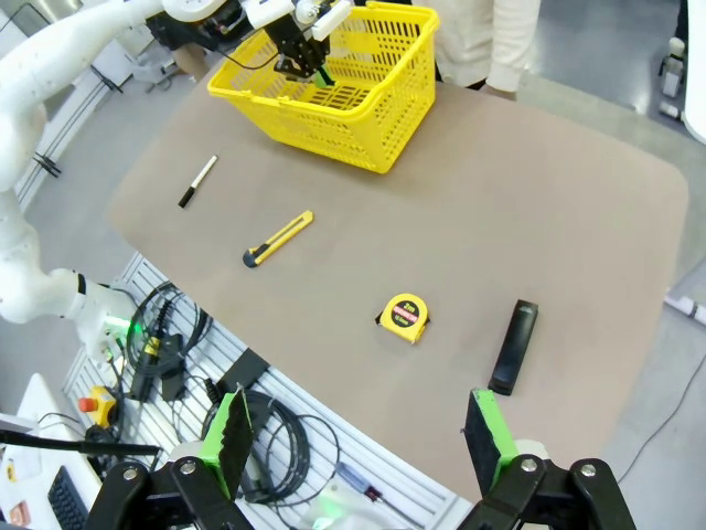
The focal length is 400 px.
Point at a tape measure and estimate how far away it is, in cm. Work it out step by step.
Pixel: (405, 315)
Opposite edges: (387, 304), (425, 325)
Apparent span = √((425 - 387)² + (325 - 304)²) = 43 px
Real span ≈ 6.0 cm
Depth = focal length × real span / apparent span = 400 × 6.0 / 43 = 55.8 cm
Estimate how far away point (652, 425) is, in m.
1.054
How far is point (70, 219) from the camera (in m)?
2.639
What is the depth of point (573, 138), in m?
0.570
